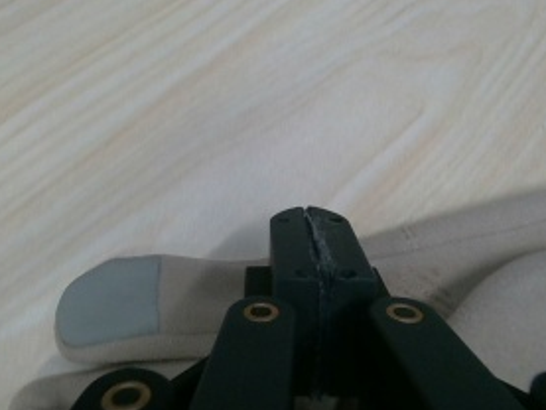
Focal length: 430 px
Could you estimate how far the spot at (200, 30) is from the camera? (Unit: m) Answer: Approximately 0.143 meters
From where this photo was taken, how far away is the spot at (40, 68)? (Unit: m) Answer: Approximately 0.135 meters
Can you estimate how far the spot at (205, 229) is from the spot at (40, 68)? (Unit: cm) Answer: Approximately 7.7 centimeters
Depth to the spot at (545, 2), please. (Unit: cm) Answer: Approximately 15.4 centimeters
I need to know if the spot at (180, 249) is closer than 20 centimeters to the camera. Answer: Yes
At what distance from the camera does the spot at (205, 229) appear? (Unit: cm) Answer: Approximately 11.8 centimeters
